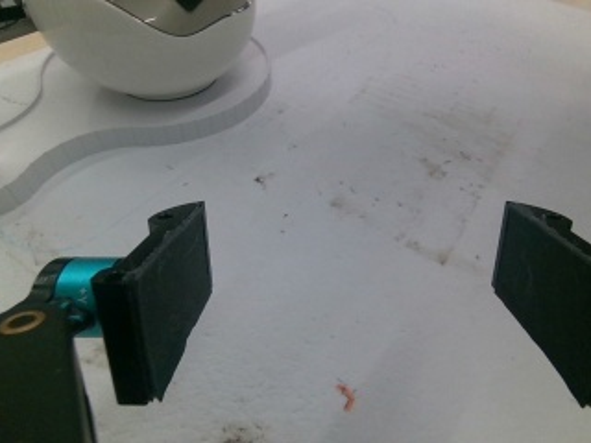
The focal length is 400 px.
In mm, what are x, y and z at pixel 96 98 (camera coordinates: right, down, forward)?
(-137, -85, 285)

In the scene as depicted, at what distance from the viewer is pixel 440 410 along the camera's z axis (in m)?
0.167

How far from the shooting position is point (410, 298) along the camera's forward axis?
20.2 cm

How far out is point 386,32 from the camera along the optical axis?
0.403m

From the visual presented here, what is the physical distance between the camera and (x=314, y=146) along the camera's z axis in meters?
0.279

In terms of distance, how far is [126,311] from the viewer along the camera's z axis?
0.070m

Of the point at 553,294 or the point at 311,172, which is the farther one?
the point at 311,172

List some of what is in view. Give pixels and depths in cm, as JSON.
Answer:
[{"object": "bowl", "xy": [137, 45], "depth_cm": 22.8}]

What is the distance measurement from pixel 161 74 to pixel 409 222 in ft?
0.572

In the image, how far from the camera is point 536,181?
264mm

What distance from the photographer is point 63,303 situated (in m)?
0.076

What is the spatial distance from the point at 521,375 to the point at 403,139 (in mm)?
173

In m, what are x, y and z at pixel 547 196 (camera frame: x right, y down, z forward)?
(0.167, -0.016, 0.255)

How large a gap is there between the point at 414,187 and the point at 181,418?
0.184m

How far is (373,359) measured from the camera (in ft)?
0.595

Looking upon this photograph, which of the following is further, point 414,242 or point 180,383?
point 414,242

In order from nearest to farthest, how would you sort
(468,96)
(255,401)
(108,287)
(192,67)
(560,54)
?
1. (108,287)
2. (255,401)
3. (192,67)
4. (468,96)
5. (560,54)

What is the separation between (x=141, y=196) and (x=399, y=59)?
0.861 feet
